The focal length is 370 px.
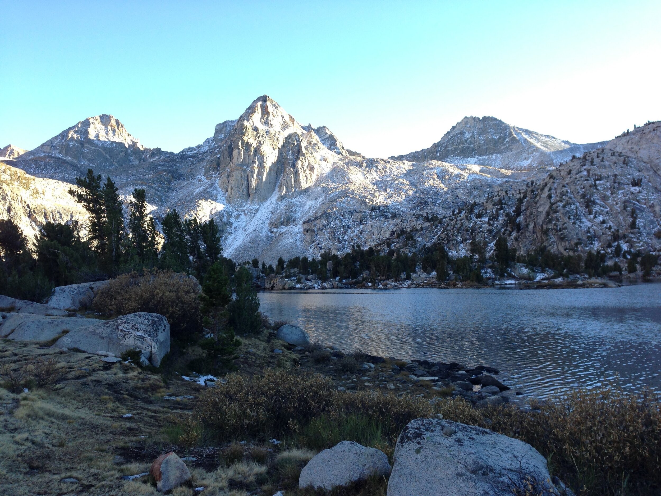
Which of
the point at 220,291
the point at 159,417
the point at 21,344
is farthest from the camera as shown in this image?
the point at 220,291

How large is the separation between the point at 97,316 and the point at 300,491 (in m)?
17.5

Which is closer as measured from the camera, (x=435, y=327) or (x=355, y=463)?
(x=355, y=463)

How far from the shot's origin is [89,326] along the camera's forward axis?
1414 centimetres

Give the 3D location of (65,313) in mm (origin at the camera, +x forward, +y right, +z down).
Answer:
(17750, -12641, 3112)

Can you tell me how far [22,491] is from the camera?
4996 mm

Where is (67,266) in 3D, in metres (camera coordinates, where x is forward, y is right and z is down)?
(31.28, -22.08, 1.53)

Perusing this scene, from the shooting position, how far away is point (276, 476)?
6363 mm

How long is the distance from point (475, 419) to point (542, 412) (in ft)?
5.19

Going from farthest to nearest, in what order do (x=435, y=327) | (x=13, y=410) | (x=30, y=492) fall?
1. (x=435, y=327)
2. (x=13, y=410)
3. (x=30, y=492)

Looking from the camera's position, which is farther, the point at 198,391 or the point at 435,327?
the point at 435,327

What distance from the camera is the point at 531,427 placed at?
7.17 m

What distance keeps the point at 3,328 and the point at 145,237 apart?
1308 inches

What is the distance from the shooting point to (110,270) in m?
30.5

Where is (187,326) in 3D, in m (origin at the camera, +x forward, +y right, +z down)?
(18.89, -7.27, 3.98)

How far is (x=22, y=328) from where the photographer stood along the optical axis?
545 inches

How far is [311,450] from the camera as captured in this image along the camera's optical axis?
751cm

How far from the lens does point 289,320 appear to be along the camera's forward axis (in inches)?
1731

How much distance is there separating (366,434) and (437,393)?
998 centimetres

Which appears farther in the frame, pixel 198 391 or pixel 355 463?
pixel 198 391

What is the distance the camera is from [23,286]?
24.0m

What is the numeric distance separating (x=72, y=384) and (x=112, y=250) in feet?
106

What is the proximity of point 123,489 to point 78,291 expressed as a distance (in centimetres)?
2017
